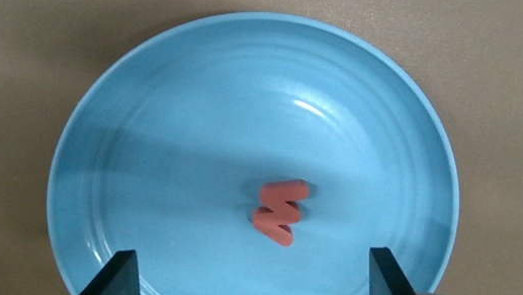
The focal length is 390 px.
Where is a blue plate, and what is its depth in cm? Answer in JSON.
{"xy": [228, 104], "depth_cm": 19.4}
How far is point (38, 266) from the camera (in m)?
0.211
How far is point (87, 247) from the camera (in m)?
0.194
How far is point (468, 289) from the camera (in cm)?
22.9
